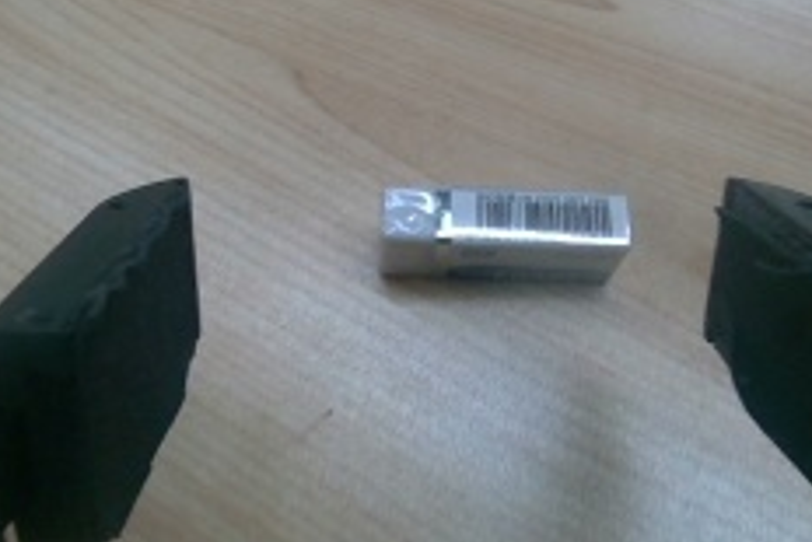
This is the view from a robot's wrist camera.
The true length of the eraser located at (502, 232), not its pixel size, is 4.3 centimetres.
